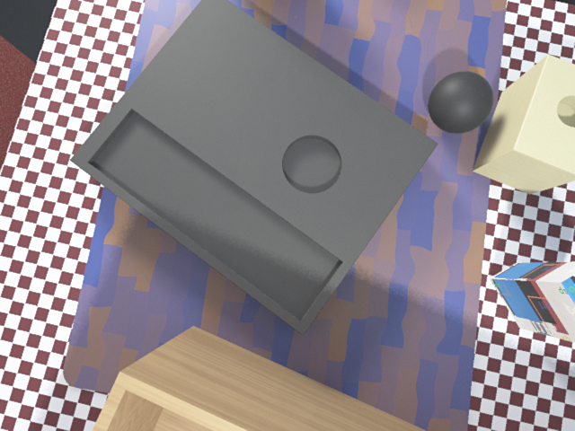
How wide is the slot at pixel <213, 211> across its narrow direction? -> 48 mm.
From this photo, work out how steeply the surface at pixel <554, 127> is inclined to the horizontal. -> 0 degrees.
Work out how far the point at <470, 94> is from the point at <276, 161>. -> 135 mm.
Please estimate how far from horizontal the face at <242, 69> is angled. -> 0 degrees.
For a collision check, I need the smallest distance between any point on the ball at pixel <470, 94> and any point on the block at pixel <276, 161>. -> 16 mm.
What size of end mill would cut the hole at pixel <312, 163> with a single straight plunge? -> 41 mm.
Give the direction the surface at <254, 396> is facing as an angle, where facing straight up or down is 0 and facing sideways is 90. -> 90 degrees.
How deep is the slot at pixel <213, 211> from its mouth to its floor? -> 6 mm.
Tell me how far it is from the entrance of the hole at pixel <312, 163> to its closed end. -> 7 mm.
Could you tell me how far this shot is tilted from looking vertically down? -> 7 degrees.
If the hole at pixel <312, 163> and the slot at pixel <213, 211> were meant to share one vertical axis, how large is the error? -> 74 mm.
